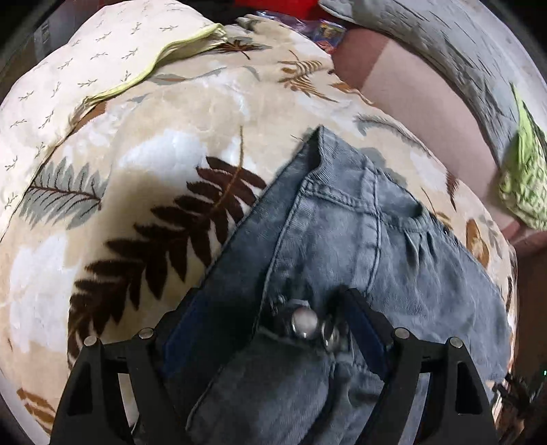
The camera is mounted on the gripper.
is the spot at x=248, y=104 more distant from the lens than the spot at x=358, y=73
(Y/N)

N

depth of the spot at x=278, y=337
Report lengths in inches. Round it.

4 inches

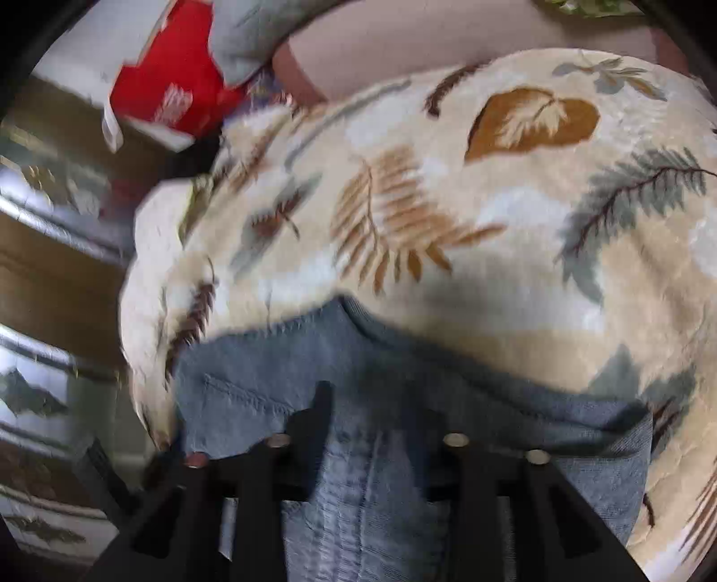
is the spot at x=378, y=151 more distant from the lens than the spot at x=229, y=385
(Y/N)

Y

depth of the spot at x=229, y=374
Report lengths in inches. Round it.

8 inches

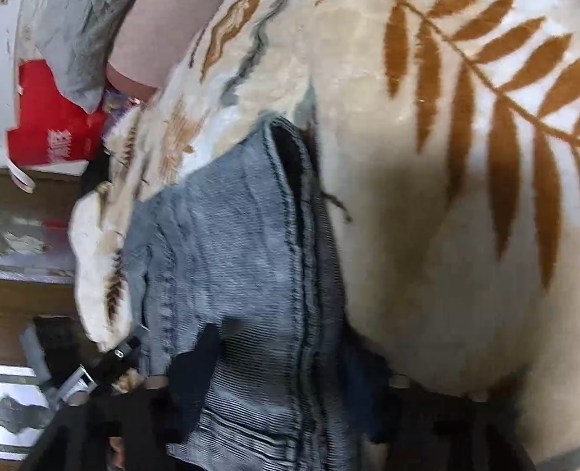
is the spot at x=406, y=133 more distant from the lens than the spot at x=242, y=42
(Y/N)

N

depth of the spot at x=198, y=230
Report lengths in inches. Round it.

6 inches

